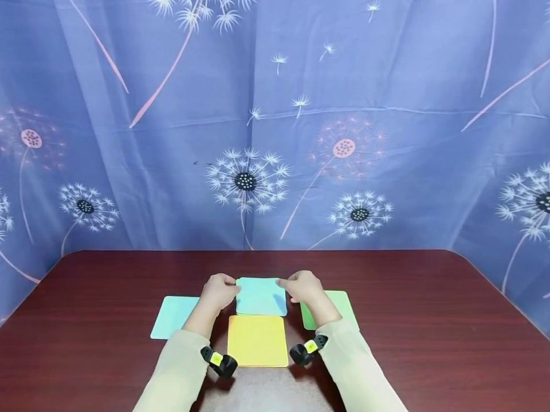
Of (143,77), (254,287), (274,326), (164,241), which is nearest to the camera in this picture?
(143,77)

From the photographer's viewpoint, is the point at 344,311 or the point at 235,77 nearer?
the point at 235,77

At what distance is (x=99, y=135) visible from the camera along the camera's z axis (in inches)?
18.46

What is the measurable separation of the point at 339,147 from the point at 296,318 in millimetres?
379

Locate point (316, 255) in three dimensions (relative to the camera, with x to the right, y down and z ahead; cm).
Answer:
(10.3, 13.7, 70.3)

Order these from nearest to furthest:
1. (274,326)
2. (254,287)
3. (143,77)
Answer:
(143,77) → (274,326) → (254,287)

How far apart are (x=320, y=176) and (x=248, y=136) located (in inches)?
7.26

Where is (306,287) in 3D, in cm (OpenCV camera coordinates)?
(5.4, 15.7, 48.2)

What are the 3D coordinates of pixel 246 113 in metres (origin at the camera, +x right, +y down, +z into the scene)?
(-0.050, -0.182, 0.480)

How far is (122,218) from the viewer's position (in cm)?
58.9

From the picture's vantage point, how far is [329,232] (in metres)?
0.676

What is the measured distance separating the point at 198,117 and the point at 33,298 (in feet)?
1.766

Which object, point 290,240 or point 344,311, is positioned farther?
point 290,240

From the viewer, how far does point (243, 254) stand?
0.696 m

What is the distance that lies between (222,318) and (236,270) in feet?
0.472

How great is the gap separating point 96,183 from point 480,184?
0.820 metres

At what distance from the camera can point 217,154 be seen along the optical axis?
52.9 cm

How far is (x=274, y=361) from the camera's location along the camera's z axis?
45.2 cm

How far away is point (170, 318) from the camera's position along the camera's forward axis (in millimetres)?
503

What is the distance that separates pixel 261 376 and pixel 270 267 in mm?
259

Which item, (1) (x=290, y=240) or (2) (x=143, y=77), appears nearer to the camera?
(2) (x=143, y=77)

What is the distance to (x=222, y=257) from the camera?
2.246ft

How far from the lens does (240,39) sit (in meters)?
0.410
